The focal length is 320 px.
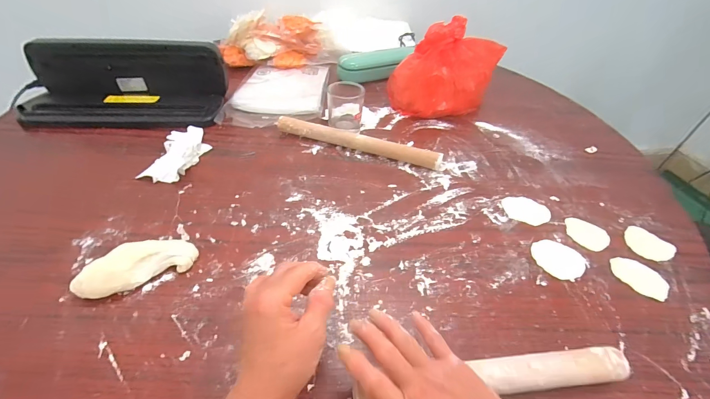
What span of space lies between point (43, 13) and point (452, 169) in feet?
4.095

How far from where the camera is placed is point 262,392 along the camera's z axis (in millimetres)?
218

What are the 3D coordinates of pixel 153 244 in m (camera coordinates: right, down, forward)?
(-0.228, 0.050, 0.360)

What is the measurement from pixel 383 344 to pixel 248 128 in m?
0.463

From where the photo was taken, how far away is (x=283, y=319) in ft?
0.776

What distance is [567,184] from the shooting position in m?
0.530

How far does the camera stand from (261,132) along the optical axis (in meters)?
0.584

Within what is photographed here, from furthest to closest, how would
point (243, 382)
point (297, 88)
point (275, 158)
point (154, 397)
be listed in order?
1. point (297, 88)
2. point (275, 158)
3. point (154, 397)
4. point (243, 382)

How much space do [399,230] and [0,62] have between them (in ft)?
3.632

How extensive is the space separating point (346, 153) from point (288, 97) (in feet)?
0.711

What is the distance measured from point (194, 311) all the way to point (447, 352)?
25.6 centimetres

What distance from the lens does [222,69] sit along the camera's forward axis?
637 mm

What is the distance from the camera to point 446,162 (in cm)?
55.2

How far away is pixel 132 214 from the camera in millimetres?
429

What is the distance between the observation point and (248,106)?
25.16 inches

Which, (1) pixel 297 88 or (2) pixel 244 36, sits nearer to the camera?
(1) pixel 297 88

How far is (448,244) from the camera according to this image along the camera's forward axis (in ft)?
1.378

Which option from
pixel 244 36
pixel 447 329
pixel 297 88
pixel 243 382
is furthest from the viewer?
pixel 244 36

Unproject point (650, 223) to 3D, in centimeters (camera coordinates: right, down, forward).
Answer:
(44.1, 3.6, 47.5)

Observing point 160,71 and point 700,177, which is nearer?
point 160,71

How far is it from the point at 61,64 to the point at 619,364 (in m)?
0.956

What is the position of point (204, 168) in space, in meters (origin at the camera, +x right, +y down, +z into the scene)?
(-0.240, -0.050, 0.507)

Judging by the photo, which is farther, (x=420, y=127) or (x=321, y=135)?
(x=420, y=127)
